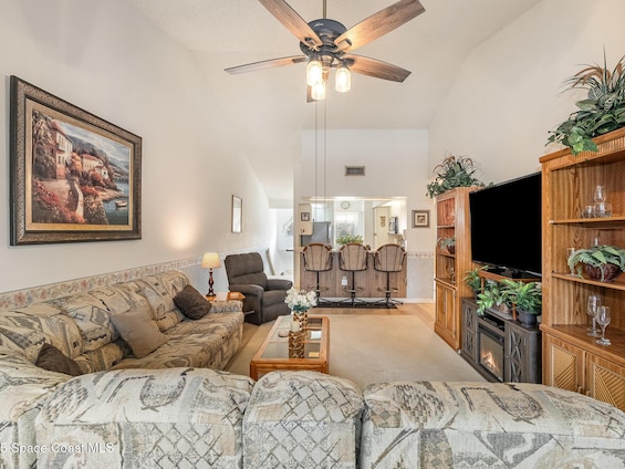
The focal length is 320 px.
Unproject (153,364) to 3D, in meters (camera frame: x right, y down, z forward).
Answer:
(-1.10, 0.90, 2.25)

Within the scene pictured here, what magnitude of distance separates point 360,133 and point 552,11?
3.84 m

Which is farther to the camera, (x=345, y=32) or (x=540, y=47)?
(x=540, y=47)

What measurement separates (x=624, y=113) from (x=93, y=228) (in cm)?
366

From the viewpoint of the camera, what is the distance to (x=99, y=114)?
2.77 m

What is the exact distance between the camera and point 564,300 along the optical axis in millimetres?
2151

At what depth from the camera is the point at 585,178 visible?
211 cm

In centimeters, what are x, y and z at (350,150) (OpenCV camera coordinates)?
(77, -169, 646)

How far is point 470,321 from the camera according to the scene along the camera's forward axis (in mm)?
3277

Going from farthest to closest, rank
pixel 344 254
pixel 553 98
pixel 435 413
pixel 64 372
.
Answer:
pixel 344 254 > pixel 553 98 > pixel 64 372 > pixel 435 413

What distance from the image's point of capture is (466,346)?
3.36 m

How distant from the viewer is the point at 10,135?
6.65 ft

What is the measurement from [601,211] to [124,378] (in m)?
2.50

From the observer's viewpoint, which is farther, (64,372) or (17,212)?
(17,212)

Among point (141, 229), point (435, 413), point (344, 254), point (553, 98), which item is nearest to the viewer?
point (435, 413)

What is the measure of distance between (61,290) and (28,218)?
0.58 meters

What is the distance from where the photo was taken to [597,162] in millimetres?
2005

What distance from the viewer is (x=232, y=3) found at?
10.4 feet

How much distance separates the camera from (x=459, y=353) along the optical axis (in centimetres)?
350

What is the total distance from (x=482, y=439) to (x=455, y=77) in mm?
5300

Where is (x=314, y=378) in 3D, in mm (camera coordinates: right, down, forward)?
(7, 390, 864)

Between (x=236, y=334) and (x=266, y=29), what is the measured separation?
133 inches

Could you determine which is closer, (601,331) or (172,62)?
(601,331)
